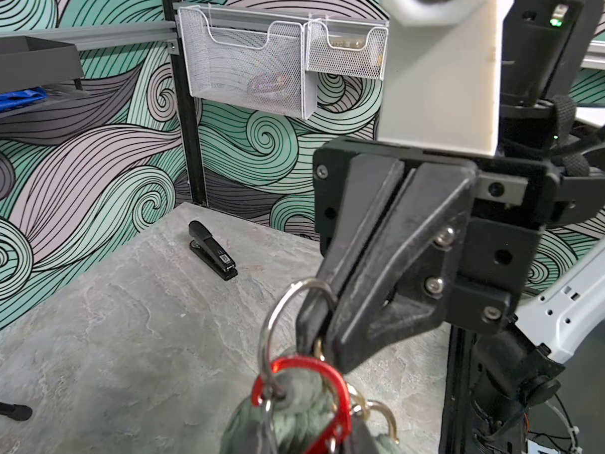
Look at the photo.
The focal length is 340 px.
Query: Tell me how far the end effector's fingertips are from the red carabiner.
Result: Around 0.018 m.
